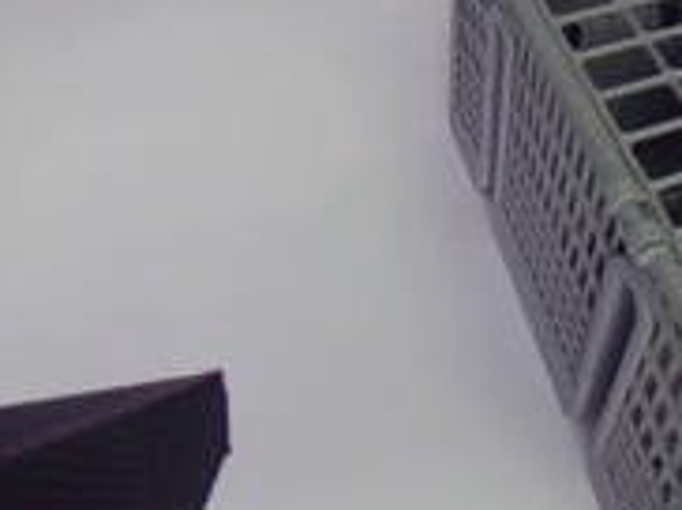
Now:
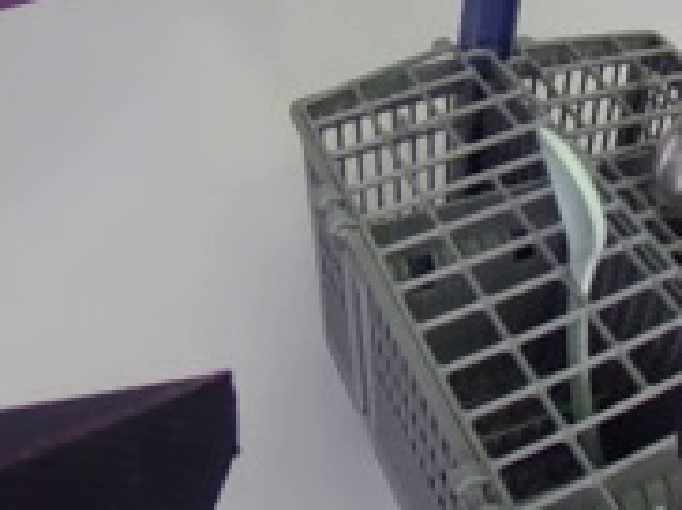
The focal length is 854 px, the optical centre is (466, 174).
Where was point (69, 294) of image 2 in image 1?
[185, 70]
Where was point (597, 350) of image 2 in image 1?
out of view
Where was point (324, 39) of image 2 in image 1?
out of view
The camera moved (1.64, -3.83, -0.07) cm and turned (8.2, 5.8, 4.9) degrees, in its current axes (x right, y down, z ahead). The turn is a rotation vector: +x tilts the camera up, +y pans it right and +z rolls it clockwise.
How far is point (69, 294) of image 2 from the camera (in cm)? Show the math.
Same point in image 1: (185, 70)
Lens distortion: too large to triangulate
Depth ≈ 36.8 cm
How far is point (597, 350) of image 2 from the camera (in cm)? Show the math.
Same point in image 1: out of view, so can't triangulate
Depth ≈ 20.8 cm
